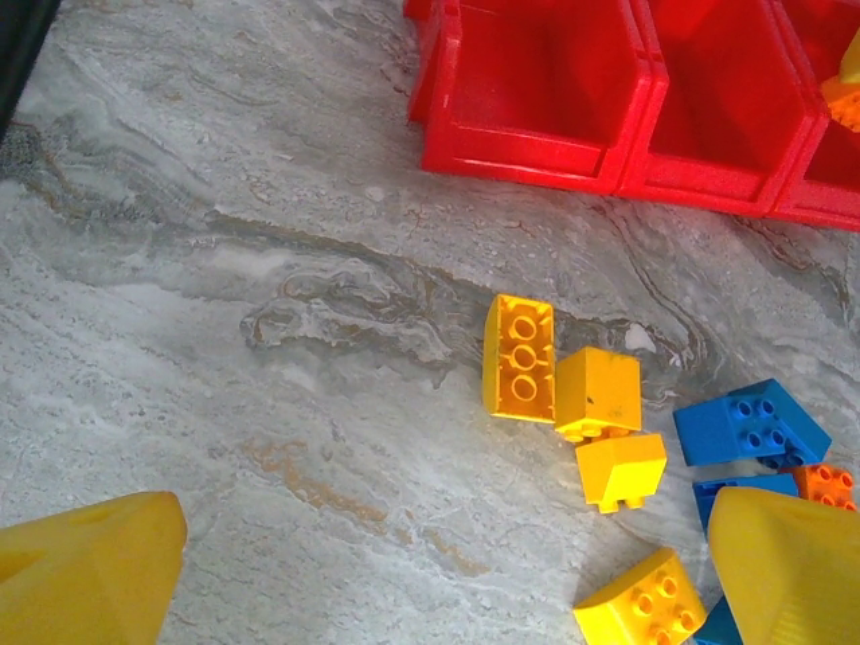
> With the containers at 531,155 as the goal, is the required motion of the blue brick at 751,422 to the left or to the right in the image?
Left.
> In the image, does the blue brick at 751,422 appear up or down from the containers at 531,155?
Down.
